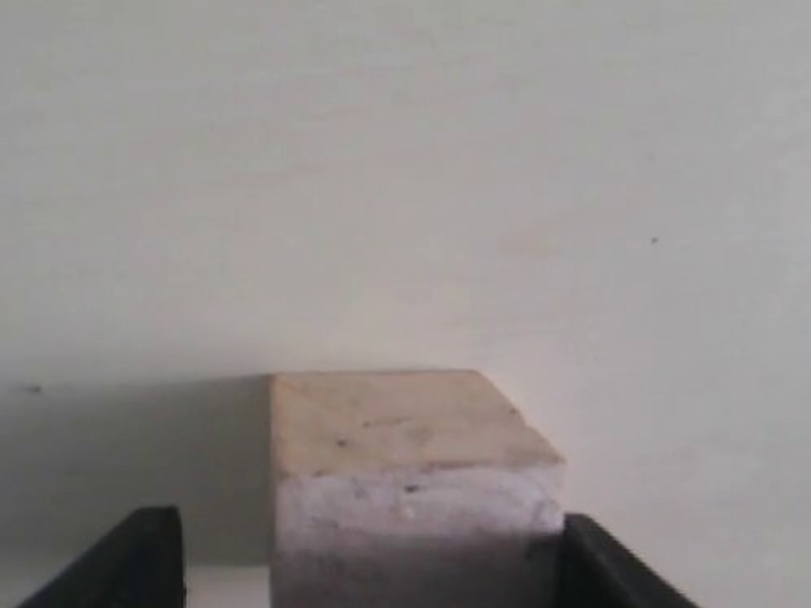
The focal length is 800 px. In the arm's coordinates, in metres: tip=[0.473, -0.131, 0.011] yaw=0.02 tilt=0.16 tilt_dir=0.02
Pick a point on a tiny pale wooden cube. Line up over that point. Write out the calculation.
Tiny pale wooden cube: pixel (421, 515)
Going straight down, the gripper lands at: (372, 570)
Offset right in the picture ≈ 0.004 m
Offset up in the picture ≈ 0.015 m
Picture right, in the arm's axes = (cos(yaw), sin(yaw)) = (cos(0.02), sin(0.02)) = (1.000, 0.020)
Picture up, in the arm's axes = (-sin(yaw), cos(yaw)) = (-0.020, 1.000)
Move = offset right × picture right + offset up × picture up = 0.004 × (1.000, 0.020) + 0.015 × (-0.020, 1.000) = (0.004, 0.015) m
New position = tip + move = (0.473, -0.131) + (0.004, 0.015) = (0.477, -0.116) m
Distance to move = √(0.004² + 0.015²) = 0.016 m
Lined up before moving (within 0.02 m)? 0.016 < 0.02, so yes
